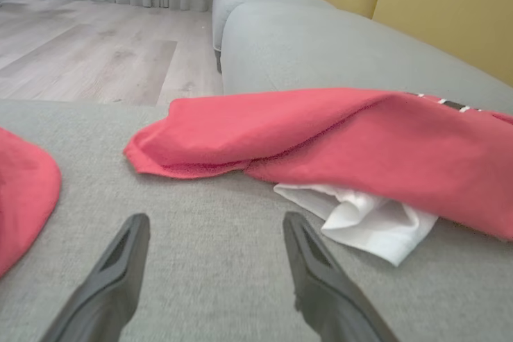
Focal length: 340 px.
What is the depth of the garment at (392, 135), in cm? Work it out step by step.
Physical size ≈ 5.8 cm
Edges: (381, 196), (400, 92)
Size in pixels = √((400 − 381)² + (196 − 92)²) = 106 px
Distance = focal length × physical size ÷ size in pixels = 340 × 5.8 ÷ 106 = 18.6 cm
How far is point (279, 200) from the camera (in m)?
0.220
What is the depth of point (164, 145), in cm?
23.2
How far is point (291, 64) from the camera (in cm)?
63.1
